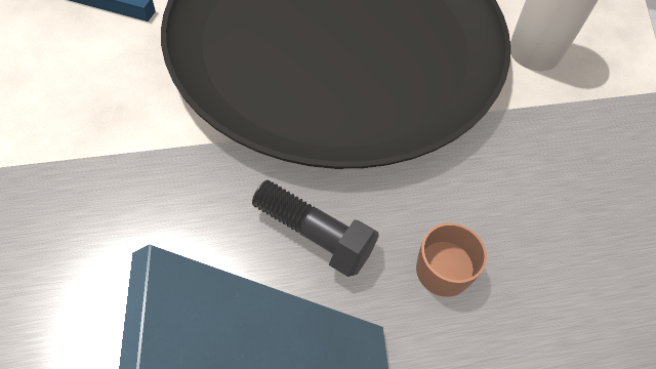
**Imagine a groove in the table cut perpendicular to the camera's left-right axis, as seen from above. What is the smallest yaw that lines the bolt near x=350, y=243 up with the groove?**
62 degrees

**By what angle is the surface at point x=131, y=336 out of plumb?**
49 degrees

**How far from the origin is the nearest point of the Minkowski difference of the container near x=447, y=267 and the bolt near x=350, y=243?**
2 cm

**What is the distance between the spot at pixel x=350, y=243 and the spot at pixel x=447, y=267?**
5 cm

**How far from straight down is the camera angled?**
32 degrees

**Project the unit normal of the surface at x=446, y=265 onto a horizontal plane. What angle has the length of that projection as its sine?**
0 degrees

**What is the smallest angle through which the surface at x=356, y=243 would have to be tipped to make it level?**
0 degrees

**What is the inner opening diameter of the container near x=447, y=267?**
3 cm

